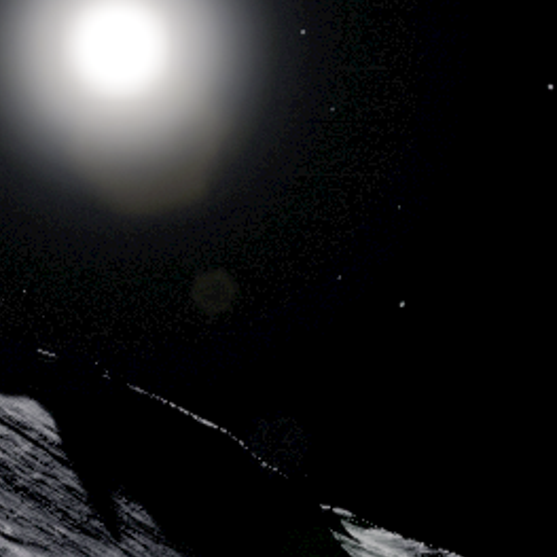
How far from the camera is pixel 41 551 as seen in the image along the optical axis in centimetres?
1079

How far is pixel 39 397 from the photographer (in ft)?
96.3

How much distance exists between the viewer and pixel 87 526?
1420 cm

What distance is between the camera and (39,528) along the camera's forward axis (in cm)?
1194

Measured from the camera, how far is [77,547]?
12241 millimetres

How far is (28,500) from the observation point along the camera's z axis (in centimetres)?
1326
